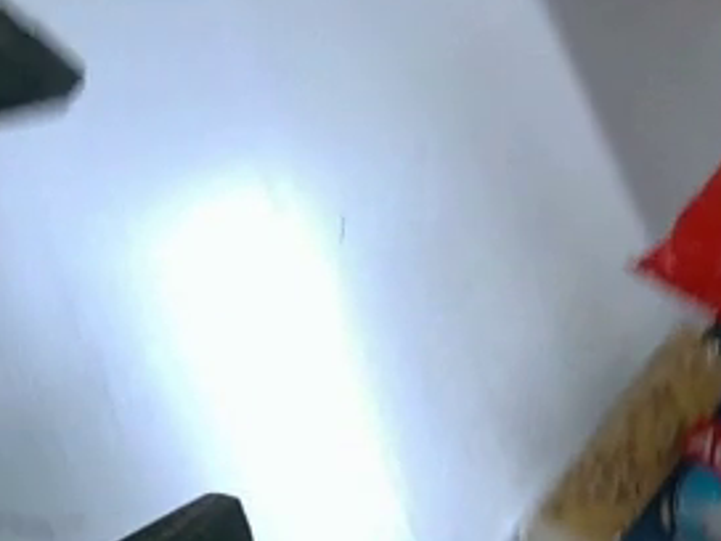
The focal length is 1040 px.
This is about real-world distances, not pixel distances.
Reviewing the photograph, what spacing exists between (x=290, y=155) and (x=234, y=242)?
0.053m

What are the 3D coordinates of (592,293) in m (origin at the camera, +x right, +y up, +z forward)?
(0.119, -0.011, 0.525)

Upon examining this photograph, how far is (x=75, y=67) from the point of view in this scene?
0.727 ft

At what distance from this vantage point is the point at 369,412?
0.500 metres

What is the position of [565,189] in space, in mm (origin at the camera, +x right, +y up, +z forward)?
(107, 42, 541)

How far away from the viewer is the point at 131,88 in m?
0.541

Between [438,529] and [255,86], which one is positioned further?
[255,86]

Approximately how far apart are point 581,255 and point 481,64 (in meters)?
0.115

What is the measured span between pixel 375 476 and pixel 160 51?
0.235m

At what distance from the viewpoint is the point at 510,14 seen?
22.42 inches

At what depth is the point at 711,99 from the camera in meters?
0.563

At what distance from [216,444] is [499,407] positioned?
0.135 m

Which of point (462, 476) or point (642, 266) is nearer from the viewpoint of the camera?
point (642, 266)

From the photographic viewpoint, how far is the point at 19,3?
0.552 m

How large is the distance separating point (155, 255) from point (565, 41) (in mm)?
243

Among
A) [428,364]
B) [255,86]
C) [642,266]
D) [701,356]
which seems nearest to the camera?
[642,266]

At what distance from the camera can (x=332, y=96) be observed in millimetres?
548

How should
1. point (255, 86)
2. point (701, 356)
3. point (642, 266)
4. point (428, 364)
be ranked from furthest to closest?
point (255, 86) → point (428, 364) → point (701, 356) → point (642, 266)

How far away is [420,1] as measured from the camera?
568mm

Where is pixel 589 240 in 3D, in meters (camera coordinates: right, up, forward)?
(0.119, 0.016, 0.534)

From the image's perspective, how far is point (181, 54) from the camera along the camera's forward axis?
549 millimetres

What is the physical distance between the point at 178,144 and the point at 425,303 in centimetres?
14.2

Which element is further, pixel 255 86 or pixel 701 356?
pixel 255 86
